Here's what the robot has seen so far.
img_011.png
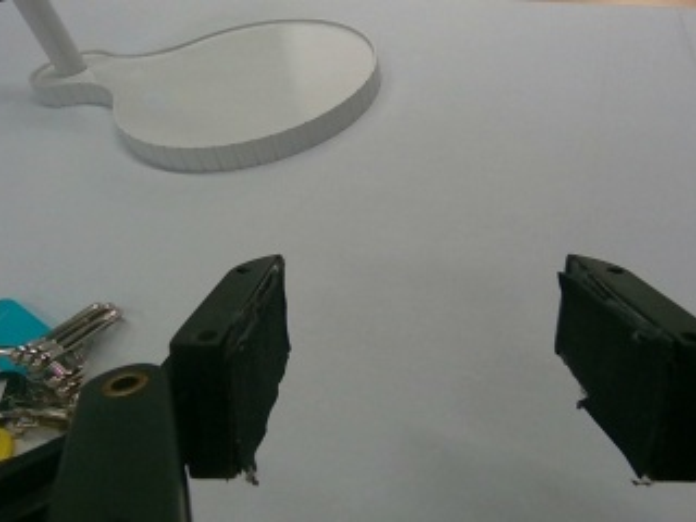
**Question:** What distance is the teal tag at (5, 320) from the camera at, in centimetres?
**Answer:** 20.2

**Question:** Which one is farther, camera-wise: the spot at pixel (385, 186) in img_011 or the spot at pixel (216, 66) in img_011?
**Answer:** spot at pixel (216, 66) in img_011

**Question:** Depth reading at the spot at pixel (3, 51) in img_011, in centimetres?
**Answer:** 44.2

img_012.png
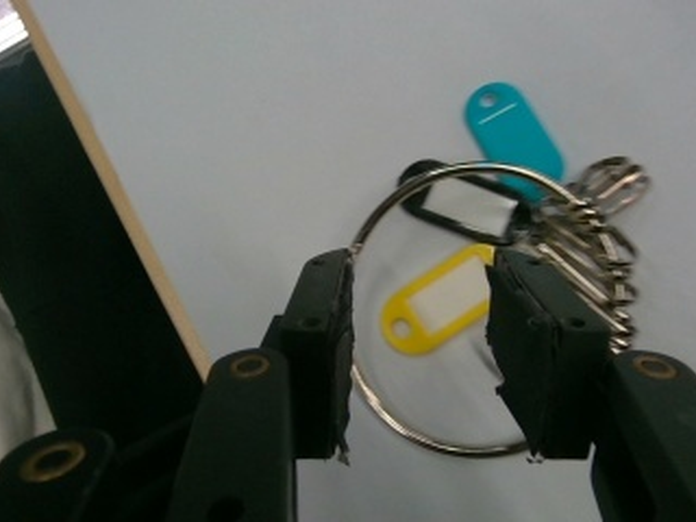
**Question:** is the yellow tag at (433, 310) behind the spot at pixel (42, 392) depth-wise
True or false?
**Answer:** False

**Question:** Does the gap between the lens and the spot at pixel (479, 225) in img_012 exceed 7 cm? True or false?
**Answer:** True

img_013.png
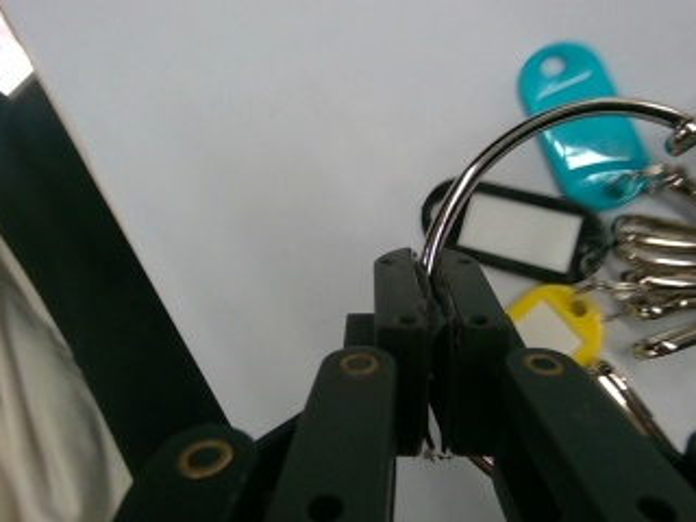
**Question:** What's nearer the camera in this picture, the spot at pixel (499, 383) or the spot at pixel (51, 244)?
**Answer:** spot at pixel (499, 383)

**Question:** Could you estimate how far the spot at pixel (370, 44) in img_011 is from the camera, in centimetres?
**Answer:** 31.1

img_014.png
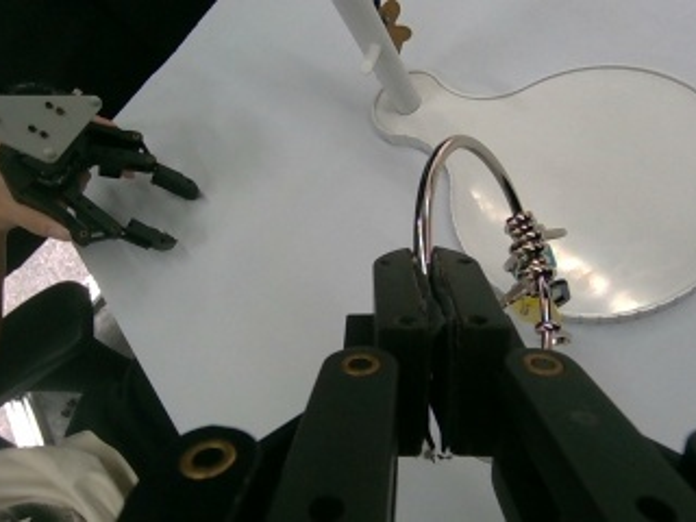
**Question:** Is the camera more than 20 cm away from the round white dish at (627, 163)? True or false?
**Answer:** True

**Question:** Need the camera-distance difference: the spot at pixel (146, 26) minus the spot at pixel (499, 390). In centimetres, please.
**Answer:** 112.7

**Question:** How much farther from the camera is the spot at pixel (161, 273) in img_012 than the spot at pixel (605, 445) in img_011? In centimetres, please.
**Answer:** 4.4

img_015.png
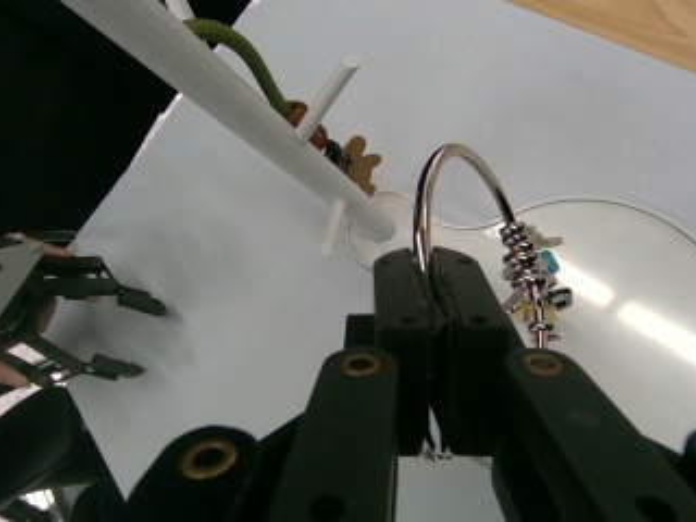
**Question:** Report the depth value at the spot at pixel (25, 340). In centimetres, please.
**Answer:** 35.8

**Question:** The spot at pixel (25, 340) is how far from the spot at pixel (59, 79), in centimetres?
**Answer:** 95.8

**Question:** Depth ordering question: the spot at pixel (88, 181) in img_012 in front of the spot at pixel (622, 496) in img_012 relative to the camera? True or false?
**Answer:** False

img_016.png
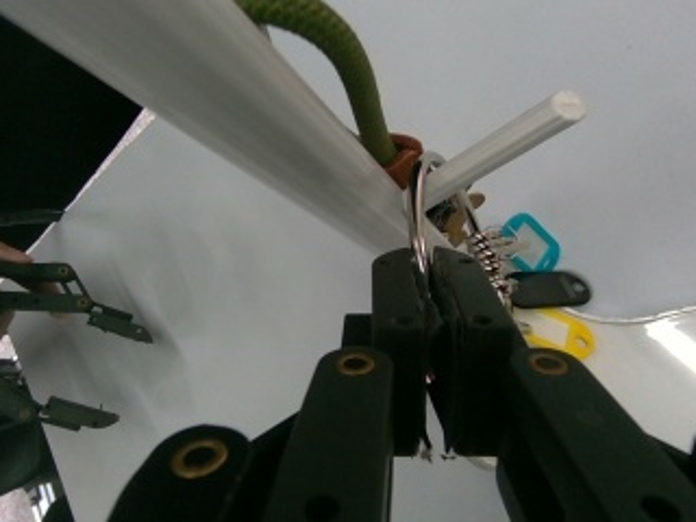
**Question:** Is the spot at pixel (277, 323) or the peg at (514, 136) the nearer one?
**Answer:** peg at (514, 136)

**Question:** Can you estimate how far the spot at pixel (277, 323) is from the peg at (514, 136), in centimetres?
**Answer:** 23.3

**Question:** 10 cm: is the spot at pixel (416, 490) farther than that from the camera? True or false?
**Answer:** True

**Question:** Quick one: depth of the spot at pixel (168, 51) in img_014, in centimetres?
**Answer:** 126.9

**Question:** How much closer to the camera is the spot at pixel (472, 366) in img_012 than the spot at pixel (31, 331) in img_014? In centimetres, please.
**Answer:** 42.0

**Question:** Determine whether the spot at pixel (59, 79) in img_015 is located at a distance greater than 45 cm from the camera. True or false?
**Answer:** True

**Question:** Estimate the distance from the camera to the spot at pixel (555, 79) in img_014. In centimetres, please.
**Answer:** 30.8

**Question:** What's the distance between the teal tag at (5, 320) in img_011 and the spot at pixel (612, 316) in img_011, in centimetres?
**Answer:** 22.3

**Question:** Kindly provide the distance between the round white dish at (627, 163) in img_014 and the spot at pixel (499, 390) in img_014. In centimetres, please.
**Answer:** 25.5

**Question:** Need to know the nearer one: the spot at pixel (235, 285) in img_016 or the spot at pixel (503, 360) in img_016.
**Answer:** spot at pixel (503, 360) in img_016

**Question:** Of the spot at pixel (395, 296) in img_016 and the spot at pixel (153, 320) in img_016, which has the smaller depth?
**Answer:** spot at pixel (395, 296) in img_016

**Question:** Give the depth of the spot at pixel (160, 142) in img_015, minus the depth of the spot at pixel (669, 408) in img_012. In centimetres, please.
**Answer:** 44.8

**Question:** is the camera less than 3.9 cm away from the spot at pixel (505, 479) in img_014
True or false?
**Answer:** False

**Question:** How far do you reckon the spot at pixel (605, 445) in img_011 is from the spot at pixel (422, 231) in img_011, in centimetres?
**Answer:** 10.8

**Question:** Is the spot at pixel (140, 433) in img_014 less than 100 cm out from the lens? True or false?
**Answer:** True

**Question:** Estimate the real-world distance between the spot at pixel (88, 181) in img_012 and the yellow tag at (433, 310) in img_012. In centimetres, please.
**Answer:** 23.1

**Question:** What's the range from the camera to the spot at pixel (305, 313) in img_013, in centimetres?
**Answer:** 14.1

